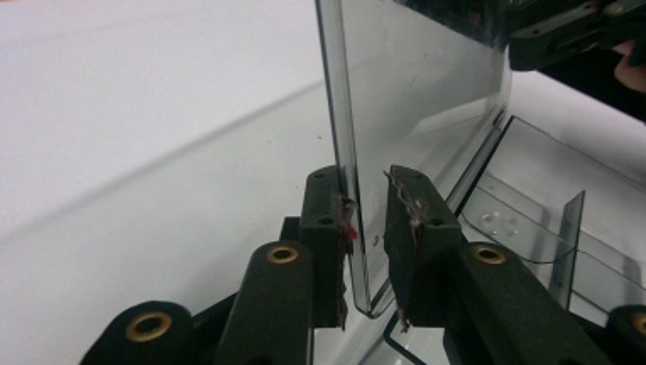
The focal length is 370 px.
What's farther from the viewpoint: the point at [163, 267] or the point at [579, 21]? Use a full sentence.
Looking at the point at [163, 267] and the point at [579, 21], the one further back is the point at [579, 21].

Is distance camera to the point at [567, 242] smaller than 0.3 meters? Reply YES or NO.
YES.

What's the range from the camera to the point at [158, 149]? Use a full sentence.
Measured from the camera, the point at [158, 149] is 0.195 meters away.

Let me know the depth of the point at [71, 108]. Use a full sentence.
Relative to the camera, the point at [71, 108] sits at a depth of 0.201 meters.

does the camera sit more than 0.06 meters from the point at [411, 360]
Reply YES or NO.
YES.

